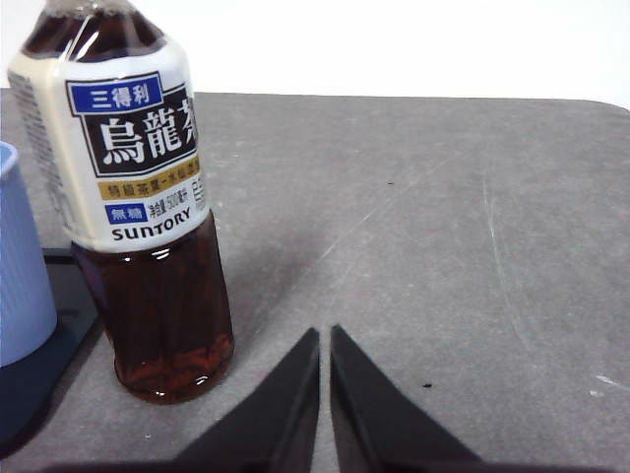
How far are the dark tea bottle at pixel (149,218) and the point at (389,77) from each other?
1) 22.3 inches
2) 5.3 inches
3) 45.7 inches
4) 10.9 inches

1)

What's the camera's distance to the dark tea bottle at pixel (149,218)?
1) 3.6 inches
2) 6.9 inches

2)

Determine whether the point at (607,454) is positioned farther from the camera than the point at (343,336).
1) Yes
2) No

1)

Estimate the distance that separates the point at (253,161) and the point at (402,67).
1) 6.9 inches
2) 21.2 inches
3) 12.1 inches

3)

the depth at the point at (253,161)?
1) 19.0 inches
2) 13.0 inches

1)

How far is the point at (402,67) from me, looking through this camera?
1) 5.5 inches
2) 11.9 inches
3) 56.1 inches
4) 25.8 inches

4)

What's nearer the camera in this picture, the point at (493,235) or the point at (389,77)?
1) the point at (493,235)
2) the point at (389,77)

1)

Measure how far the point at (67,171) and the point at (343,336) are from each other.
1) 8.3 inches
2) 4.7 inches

2)

